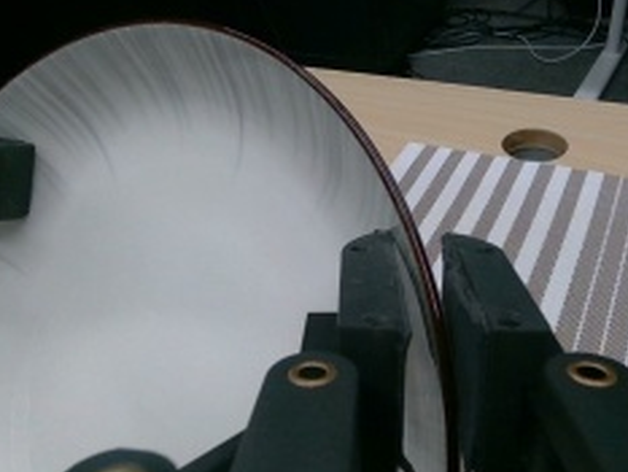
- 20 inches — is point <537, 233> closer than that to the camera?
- Yes.
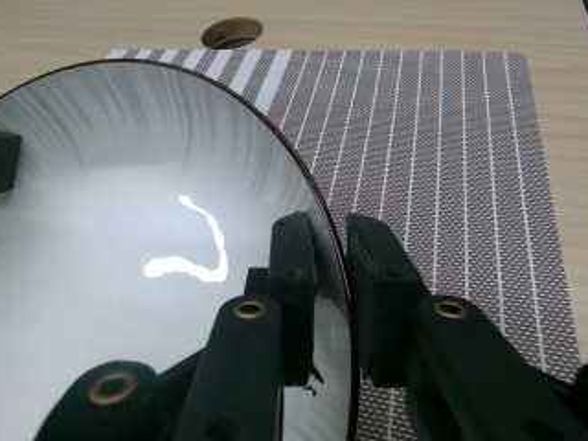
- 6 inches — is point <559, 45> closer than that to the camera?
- No.
